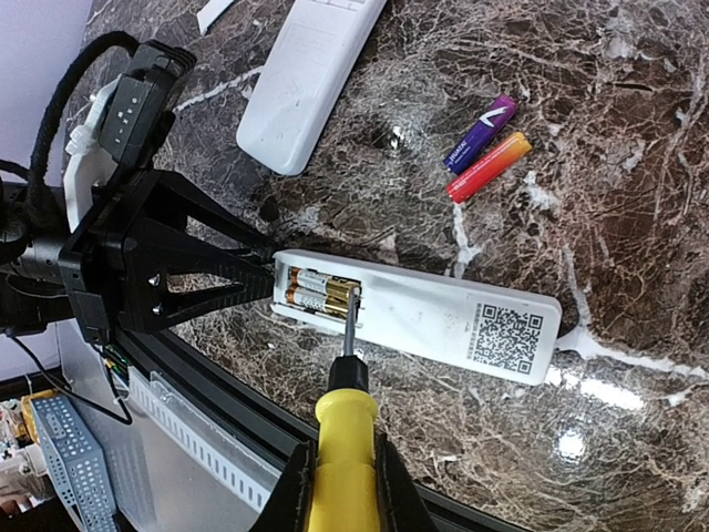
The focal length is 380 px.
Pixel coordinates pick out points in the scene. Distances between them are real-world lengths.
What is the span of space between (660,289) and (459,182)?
10.2 cm

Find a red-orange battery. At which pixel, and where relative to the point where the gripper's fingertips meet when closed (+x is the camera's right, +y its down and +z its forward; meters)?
(489, 165), offset (0.061, -0.095, 0.056)

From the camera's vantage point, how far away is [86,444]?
1.637ft

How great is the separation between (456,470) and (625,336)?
11.2 centimetres

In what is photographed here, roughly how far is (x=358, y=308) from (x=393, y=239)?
4.0cm

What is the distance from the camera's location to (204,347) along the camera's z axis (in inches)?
11.37

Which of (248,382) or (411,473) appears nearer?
(411,473)

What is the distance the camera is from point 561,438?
15.0 cm

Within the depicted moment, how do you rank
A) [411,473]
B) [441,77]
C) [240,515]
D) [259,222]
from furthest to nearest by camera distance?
[240,515] → [259,222] → [441,77] → [411,473]

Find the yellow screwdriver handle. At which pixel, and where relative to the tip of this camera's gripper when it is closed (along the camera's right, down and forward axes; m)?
(342, 443), offset (-0.001, -0.007, -0.004)

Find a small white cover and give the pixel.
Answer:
(213, 10)

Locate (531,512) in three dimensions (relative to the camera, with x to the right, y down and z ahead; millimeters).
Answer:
(101, 133, 158)

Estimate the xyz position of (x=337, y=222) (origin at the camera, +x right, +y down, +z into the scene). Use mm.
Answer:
(-4, -24, 206)

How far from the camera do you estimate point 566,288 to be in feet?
0.477

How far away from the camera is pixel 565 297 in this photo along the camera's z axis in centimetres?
14.6

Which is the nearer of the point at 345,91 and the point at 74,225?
the point at 74,225

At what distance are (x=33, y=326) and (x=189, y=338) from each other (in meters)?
0.249

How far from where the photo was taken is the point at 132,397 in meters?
0.383

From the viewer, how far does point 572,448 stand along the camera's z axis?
0.146 m

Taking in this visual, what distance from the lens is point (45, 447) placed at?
57.6 centimetres

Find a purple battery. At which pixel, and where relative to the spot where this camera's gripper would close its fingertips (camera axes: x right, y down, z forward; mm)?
[479,133], offset (58, -109, 57)

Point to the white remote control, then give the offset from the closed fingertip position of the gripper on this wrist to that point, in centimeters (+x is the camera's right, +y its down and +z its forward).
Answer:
(443, 316), offset (4.2, -3.1, 6.3)
